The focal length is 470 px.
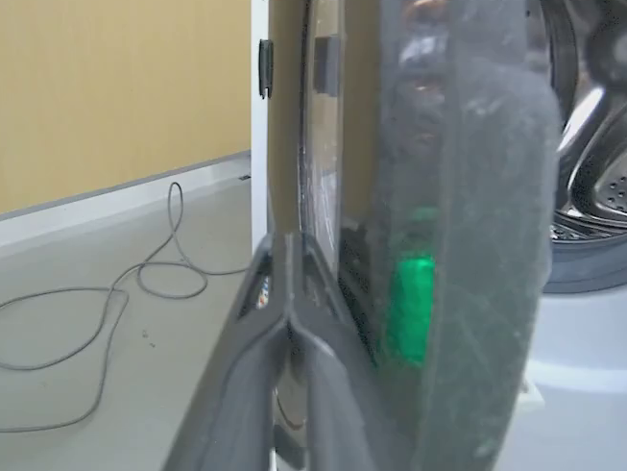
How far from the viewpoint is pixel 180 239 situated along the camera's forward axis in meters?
1.068

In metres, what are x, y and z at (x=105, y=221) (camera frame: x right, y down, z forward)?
(-0.508, -0.034, 1.118)

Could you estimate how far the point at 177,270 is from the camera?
96.8cm

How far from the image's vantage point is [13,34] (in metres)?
0.816

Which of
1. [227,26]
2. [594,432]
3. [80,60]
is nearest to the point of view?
[594,432]

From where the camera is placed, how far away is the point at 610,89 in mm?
649

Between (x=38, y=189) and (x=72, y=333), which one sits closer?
(x=72, y=333)

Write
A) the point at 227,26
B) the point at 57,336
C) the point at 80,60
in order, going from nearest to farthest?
the point at 57,336, the point at 80,60, the point at 227,26

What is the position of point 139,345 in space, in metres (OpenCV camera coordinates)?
(-0.293, 0.186, 0.783)

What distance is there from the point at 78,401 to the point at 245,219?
1.945 ft

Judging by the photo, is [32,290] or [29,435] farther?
[32,290]

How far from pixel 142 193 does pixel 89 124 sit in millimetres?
233

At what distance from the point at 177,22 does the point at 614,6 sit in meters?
0.821

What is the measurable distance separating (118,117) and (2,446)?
2.294 ft

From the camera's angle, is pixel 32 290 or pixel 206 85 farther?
pixel 206 85

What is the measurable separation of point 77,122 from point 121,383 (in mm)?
580

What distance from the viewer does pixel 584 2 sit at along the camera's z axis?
2.074 feet

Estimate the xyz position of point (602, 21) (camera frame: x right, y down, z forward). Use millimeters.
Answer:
(383, -284, 629)

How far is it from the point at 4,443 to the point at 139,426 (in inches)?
7.08

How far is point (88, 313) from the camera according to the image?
840 mm

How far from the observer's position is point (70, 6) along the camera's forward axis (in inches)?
33.68

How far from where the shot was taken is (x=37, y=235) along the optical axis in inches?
41.07

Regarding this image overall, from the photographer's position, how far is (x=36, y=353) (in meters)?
0.750
